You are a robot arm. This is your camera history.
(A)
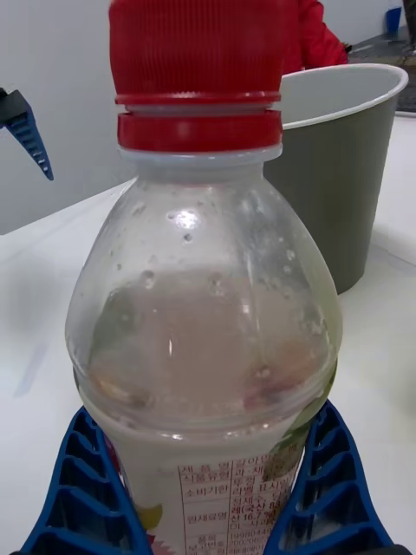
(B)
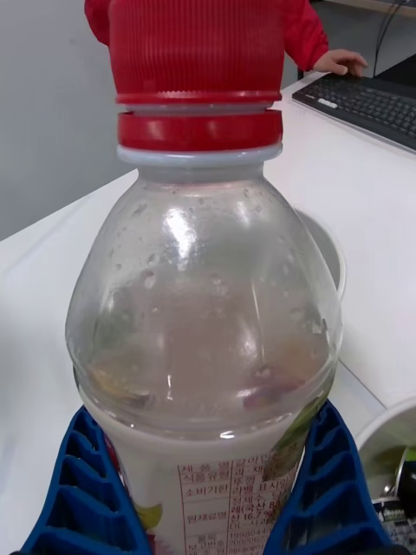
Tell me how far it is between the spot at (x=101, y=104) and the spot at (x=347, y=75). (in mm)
about 999 millimeters

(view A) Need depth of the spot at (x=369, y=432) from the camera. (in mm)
about 302 millimeters

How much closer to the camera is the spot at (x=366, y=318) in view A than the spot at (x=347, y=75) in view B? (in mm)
520 millimeters

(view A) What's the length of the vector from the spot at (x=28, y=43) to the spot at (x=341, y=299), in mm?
about 1020 millimeters

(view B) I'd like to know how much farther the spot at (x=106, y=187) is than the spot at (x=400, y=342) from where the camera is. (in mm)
about 366 millimeters

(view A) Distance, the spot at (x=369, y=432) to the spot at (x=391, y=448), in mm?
about 20 millimeters

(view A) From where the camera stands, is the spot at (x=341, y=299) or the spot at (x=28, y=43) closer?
the spot at (x=341, y=299)

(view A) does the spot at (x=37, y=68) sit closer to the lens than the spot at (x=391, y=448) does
no

